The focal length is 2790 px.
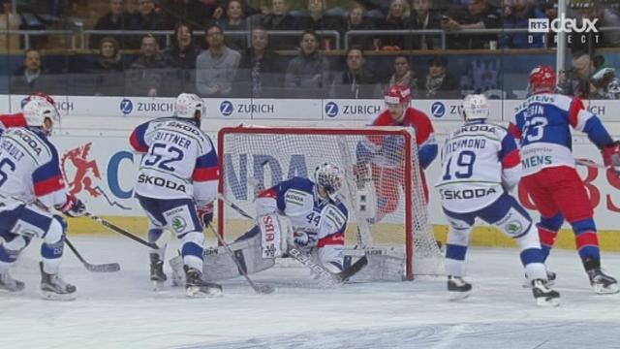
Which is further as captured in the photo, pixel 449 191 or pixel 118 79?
pixel 118 79

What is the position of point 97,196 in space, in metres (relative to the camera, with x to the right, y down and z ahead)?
(-1.51, 0.16, 19.86)

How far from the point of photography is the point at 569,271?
16766mm

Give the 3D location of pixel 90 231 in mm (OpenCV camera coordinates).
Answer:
(-1558, 402, 19812)

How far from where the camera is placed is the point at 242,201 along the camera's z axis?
56.0 feet

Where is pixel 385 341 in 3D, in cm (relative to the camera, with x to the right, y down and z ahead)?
(33, 74, 1242)

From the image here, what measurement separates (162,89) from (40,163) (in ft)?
19.7

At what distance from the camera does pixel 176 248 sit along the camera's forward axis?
18.8 meters

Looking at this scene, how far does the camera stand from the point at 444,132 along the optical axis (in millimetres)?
18969

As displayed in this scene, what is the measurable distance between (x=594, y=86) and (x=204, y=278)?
4224 millimetres

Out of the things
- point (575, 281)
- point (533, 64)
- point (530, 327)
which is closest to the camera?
point (530, 327)

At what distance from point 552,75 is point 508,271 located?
6.71 feet

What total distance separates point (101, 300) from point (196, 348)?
2.94 meters

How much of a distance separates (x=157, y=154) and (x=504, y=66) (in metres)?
4.94

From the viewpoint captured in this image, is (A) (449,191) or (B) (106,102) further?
(B) (106,102)

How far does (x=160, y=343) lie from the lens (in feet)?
40.4

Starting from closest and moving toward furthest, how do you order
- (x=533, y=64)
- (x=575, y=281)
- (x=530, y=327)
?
1. (x=530, y=327)
2. (x=575, y=281)
3. (x=533, y=64)

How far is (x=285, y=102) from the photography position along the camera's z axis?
2005 centimetres

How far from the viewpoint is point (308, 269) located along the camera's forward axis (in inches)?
631

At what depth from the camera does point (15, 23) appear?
70.3ft

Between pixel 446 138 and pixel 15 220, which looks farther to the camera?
pixel 446 138

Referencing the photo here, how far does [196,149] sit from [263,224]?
679 mm

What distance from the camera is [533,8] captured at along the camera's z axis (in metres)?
19.2
